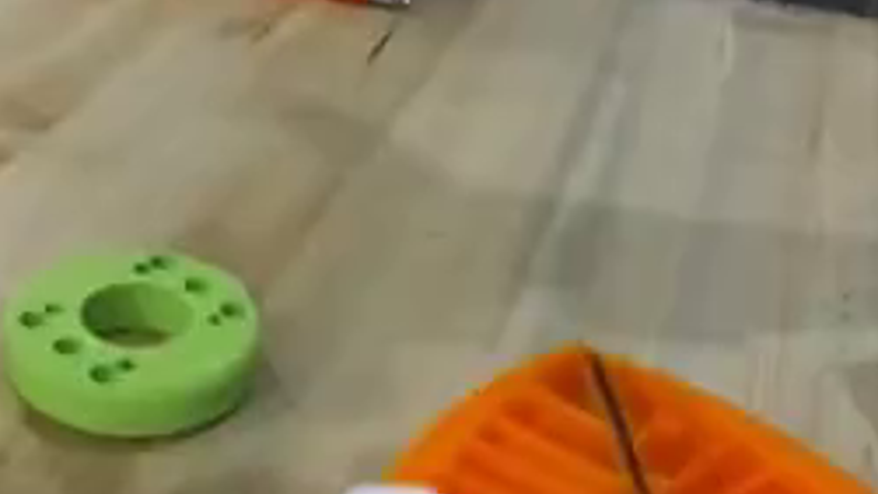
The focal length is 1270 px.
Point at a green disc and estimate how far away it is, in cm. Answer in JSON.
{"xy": [131, 327], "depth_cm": 45.7}
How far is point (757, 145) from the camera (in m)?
0.634
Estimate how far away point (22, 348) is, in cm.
42.1
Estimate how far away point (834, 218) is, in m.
0.581
